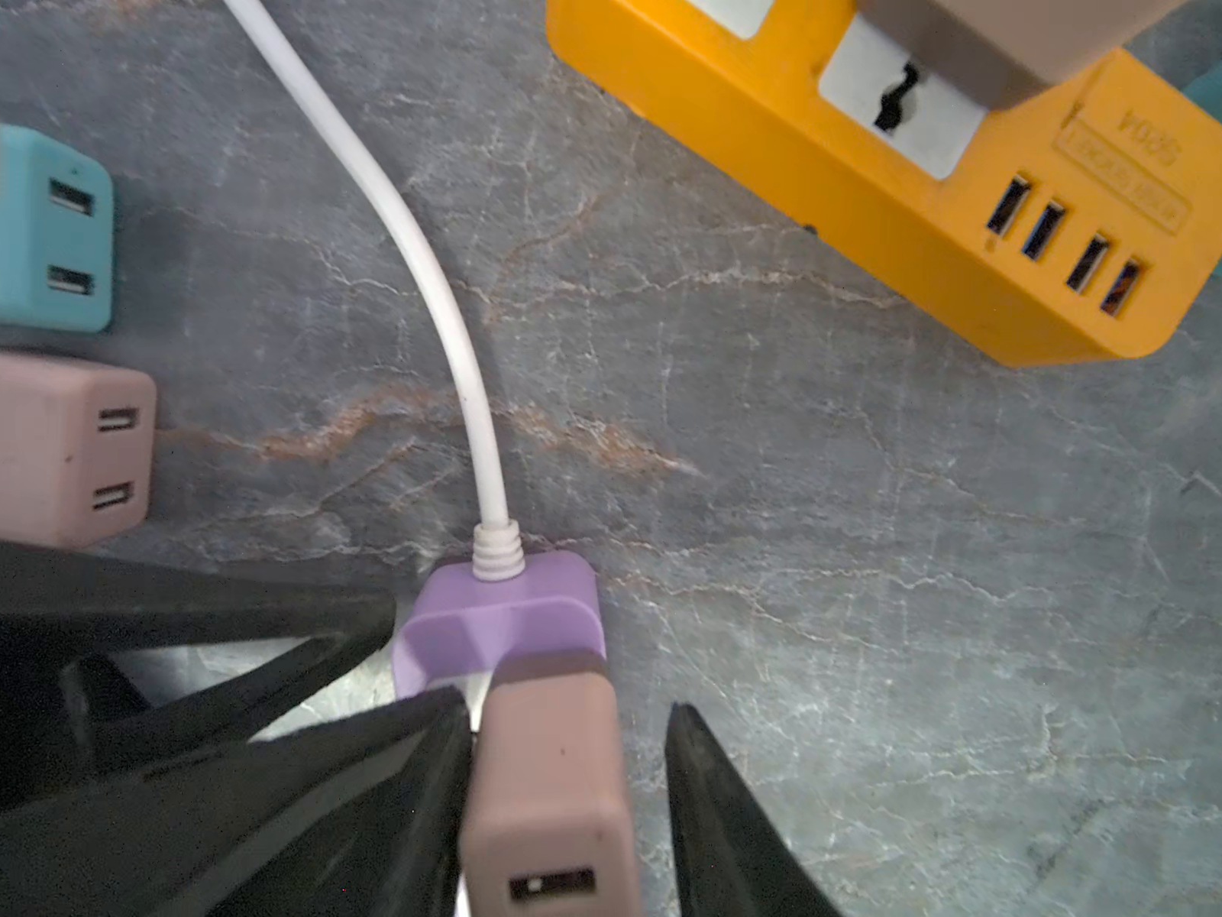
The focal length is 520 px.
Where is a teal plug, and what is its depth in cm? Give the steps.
Position in the image: (37, 275)
Edges: (29, 325), (51, 139)
Size in the image = √((51 − 29)² + (325 − 139)²) = 187 px
Real size ≈ 3.9 cm
Depth = focal length × real size / size in the image = 520 × 3.9 / 187 = 10.8 cm
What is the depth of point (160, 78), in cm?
13.2
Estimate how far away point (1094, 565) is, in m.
0.15
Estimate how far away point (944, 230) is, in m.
0.11
